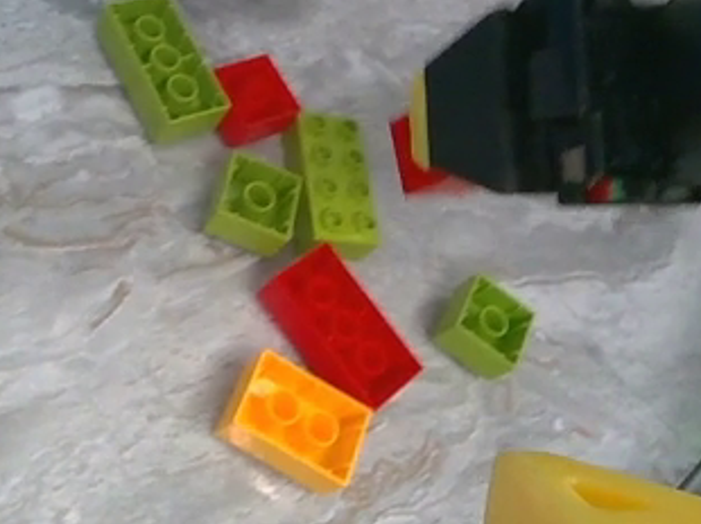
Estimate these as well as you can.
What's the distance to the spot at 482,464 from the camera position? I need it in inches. about 15.3 in
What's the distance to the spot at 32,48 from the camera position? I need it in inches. about 14.2 in
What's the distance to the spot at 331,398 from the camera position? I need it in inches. about 13.4 in
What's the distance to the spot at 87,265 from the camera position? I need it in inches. about 13.2 in
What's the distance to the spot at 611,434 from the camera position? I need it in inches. about 17.0 in
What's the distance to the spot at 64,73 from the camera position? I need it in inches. about 14.3 in
